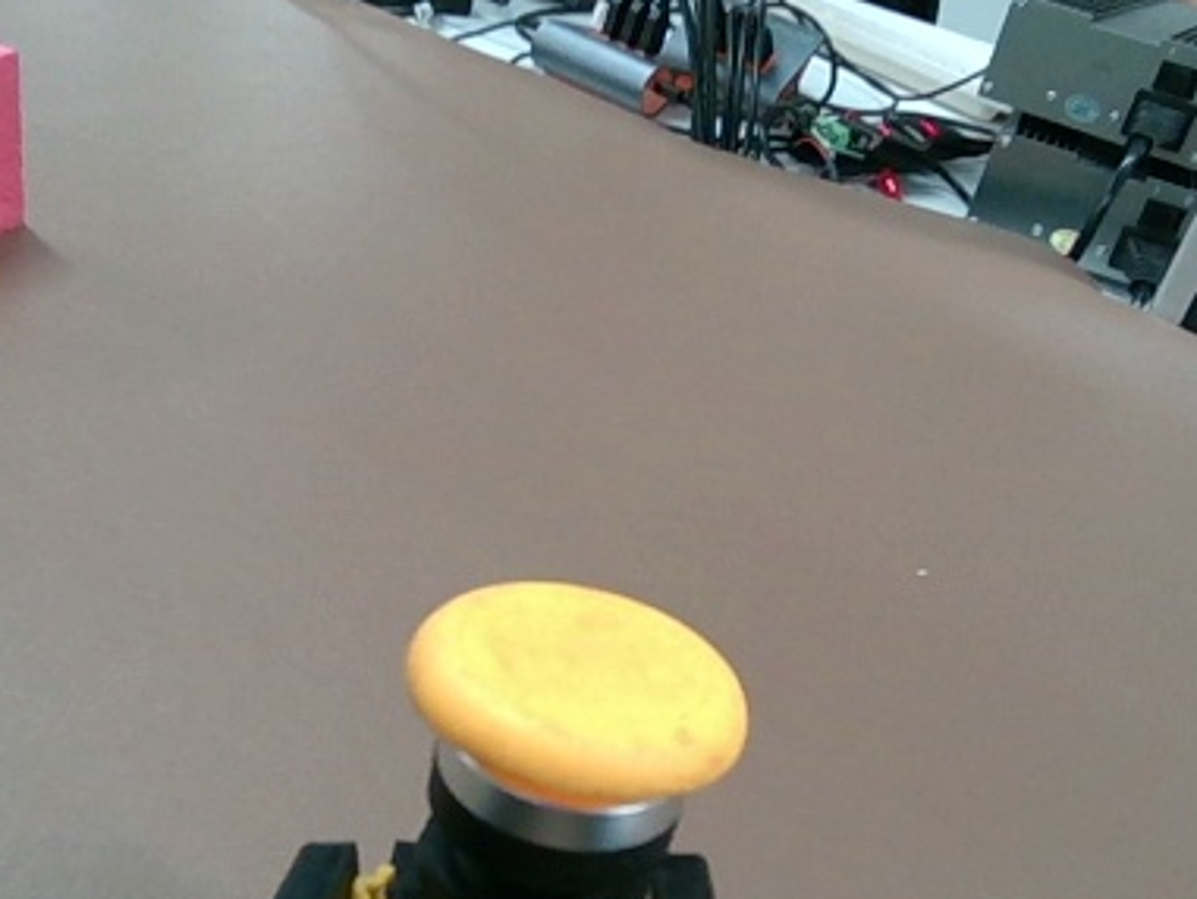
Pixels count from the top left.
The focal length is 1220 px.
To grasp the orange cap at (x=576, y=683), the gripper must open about 1.4 inches.
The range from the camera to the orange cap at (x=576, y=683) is 5.0 inches.
